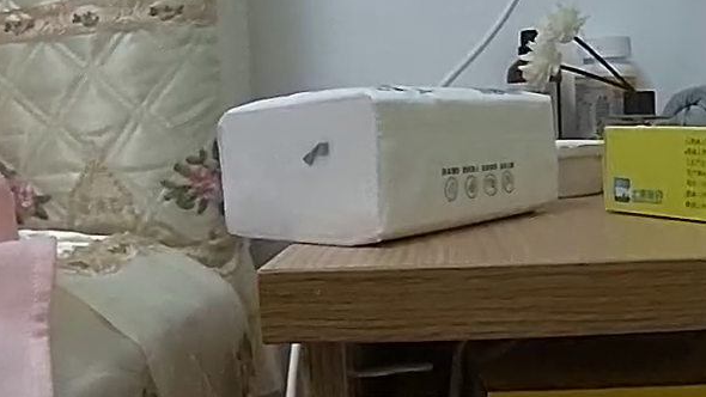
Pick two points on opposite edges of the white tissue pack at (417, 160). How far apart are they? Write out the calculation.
Physical size ~ 15.3 cm
Endpoints: (223, 176), (554, 150)
Size in the image = sqrt((554 - 223)**2 + (176 - 150)**2) = 332 px
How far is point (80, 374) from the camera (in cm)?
35.0
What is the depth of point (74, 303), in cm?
40.5
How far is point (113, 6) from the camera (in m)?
0.59
